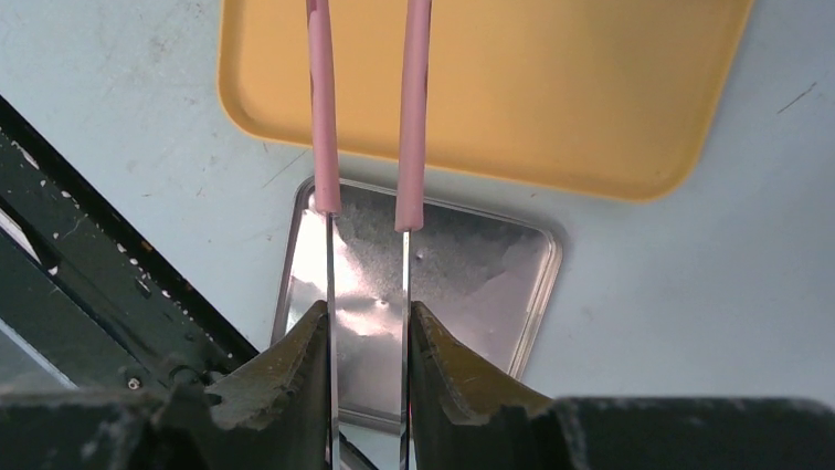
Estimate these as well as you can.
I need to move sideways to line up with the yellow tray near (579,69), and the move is 13.2 centimetres to the right.
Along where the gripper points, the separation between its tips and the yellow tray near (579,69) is 19.5 centimetres.
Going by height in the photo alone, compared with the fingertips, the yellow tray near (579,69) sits higher.
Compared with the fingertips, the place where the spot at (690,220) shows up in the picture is higher.
